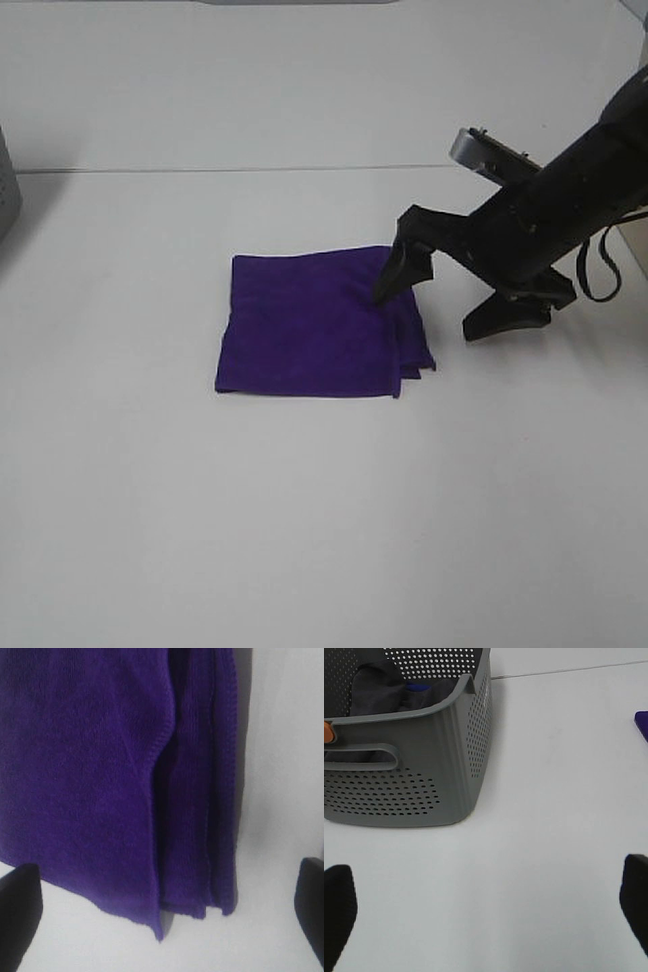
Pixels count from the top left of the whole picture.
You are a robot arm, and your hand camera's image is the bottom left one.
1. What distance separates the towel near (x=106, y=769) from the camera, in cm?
Close to 17.8 cm.
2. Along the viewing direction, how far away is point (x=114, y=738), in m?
0.170 m.
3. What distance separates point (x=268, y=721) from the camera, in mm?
Around 143 mm.
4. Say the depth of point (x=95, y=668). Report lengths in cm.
16.7 cm from the camera.
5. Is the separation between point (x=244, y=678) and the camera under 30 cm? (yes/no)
yes
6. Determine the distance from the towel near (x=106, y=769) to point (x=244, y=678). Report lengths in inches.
I get 3.2 in.
